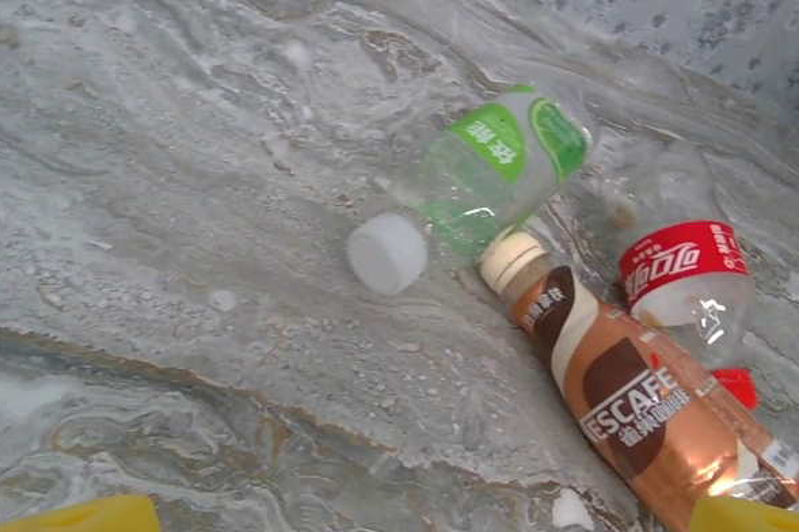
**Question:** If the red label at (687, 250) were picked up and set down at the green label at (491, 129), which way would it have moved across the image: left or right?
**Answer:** Left

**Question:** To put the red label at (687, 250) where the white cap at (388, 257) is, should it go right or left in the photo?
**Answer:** Left

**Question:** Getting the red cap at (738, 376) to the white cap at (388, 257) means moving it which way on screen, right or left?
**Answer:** Left

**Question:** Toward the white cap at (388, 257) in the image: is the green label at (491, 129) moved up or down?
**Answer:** Down

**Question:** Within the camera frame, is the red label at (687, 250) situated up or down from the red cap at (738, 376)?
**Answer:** Up

